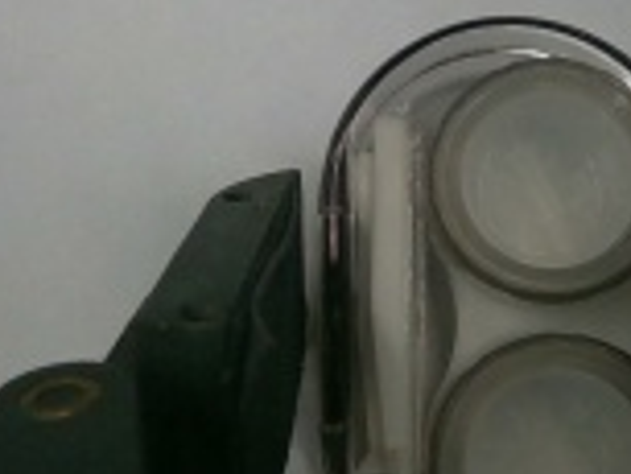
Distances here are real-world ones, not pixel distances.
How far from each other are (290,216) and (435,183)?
1.5cm

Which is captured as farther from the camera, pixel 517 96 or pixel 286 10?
pixel 286 10

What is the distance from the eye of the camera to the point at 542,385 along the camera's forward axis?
0.298 ft

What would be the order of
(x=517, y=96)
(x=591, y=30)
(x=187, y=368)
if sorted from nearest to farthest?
(x=187, y=368) → (x=517, y=96) → (x=591, y=30)

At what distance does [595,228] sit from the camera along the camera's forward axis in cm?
8.9

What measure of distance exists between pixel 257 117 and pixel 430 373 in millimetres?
46

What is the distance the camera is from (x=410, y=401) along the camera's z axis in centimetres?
8.6

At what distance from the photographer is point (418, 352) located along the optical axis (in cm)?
8.6

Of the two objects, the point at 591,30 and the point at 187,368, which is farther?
the point at 591,30

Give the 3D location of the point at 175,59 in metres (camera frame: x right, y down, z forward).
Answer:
(-0.018, -0.023, 0.119)

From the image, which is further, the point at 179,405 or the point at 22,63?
the point at 22,63

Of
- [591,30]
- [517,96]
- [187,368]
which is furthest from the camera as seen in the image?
[591,30]

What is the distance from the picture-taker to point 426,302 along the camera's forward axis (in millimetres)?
90

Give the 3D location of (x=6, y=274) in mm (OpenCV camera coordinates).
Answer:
(-39, 4, 119)

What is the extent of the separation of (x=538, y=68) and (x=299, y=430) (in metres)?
0.05

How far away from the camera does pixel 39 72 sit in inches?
4.79

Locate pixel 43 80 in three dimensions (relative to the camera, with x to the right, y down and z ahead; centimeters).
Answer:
(-3.5, -2.1, 12.1)

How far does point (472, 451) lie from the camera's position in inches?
3.57

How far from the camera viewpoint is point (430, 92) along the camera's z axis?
0.09m

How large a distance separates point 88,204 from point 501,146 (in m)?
0.06

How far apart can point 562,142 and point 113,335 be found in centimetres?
6.1

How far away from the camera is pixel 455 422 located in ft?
0.30
